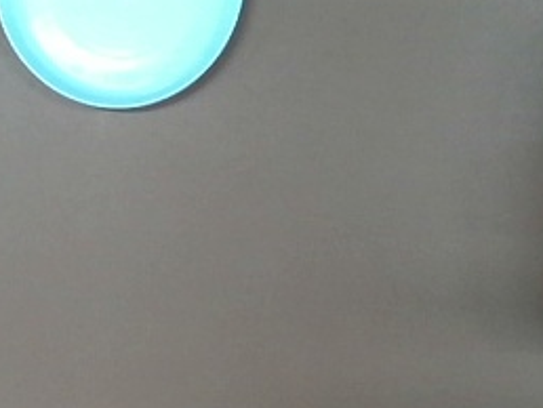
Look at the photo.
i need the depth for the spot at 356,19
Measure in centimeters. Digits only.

64.3

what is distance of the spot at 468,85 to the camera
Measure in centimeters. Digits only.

65.0

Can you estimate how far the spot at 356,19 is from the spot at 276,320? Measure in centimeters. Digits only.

23.6

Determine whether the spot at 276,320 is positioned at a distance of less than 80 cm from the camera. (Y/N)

Y

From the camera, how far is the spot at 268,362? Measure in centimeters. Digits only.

65.5

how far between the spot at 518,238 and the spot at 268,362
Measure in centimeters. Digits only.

21.6

